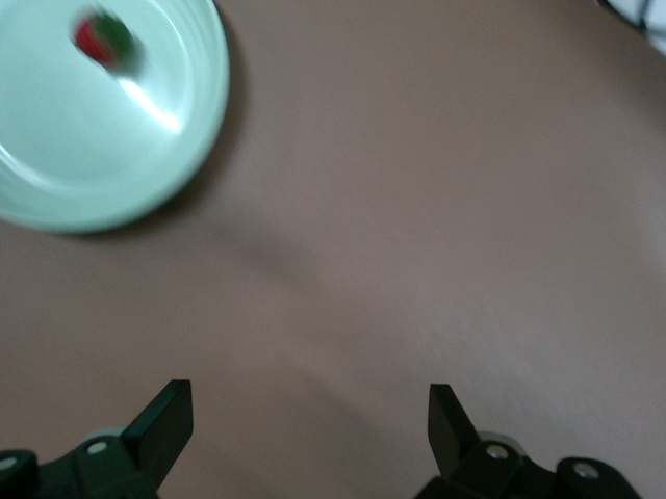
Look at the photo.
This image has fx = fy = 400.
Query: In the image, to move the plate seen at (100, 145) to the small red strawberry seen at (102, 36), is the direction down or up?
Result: up
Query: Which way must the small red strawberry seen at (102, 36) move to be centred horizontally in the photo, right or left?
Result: right
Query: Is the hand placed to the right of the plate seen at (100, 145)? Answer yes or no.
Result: Yes.
